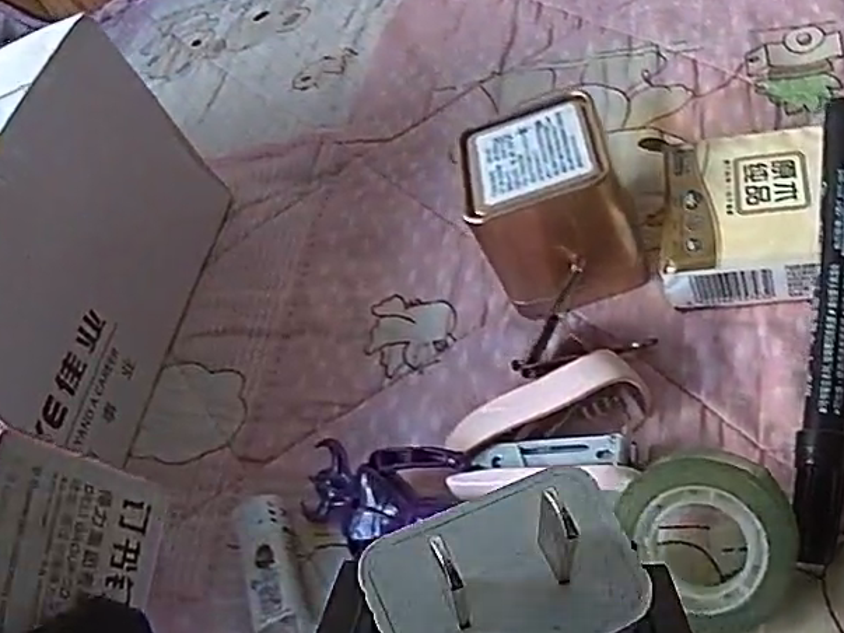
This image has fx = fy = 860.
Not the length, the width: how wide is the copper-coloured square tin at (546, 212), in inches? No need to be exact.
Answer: Around 2 inches across.
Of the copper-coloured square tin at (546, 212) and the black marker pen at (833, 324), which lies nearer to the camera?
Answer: That would be the black marker pen.
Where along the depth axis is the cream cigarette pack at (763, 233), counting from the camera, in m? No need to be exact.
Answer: Somewhere near 0.25 metres.
